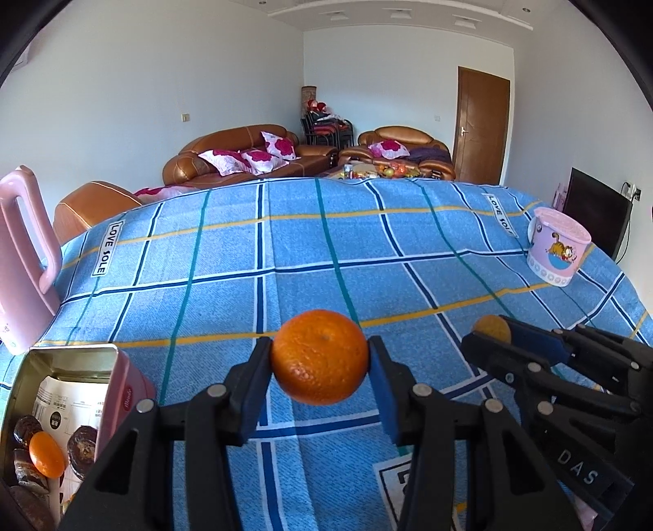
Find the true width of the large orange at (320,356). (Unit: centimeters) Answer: 4.3 cm
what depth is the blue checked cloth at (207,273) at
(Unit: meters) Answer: 0.244 m
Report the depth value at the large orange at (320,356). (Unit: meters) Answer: 0.098 m
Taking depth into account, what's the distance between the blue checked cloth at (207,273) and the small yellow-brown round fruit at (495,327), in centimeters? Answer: 25.5 cm
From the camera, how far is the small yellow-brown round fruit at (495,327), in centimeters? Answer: 11.4 cm
